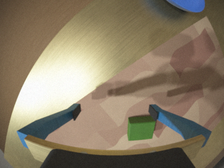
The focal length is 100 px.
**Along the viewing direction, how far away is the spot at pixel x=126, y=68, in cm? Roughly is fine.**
14 centimetres

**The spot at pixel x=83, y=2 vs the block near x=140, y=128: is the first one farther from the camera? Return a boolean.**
True

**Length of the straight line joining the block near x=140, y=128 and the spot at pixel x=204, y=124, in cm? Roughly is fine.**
19 centimetres

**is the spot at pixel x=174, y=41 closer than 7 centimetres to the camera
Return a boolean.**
False

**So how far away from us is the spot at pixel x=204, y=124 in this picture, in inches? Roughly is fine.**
6 inches

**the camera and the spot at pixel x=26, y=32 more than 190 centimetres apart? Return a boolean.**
False

